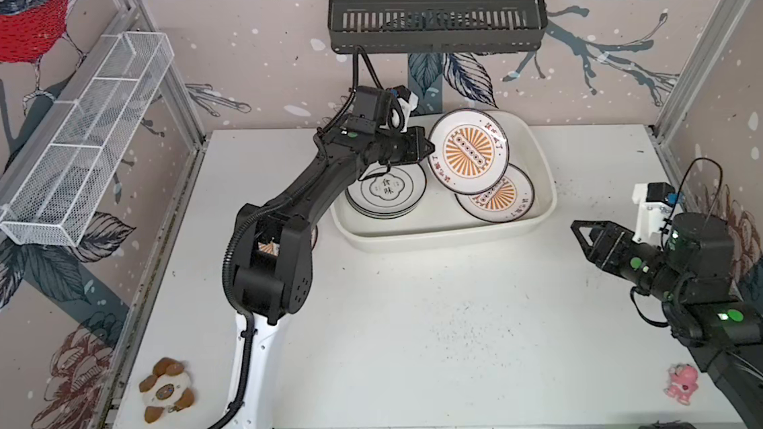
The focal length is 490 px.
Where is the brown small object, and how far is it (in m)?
(168, 389), 0.816 m
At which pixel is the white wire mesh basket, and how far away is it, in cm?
(54, 202), 71.6 cm
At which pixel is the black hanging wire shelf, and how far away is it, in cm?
(404, 16), 108.0 cm
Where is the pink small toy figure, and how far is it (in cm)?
(684, 377), 83.3 cm
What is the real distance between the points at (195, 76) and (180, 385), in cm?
67.9
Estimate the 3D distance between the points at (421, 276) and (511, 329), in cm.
19.7
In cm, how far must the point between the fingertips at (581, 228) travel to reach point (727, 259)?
23.4
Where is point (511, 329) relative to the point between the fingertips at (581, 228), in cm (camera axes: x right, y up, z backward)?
-8.4, -20.3, -13.3
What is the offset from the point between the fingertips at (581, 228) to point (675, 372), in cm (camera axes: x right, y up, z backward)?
18.5, -25.6, -6.2
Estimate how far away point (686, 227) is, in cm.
58.5
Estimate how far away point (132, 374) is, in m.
0.869
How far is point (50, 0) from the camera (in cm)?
79.1
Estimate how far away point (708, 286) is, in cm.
57.7
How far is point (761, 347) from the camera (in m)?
0.518
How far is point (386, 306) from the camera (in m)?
0.947
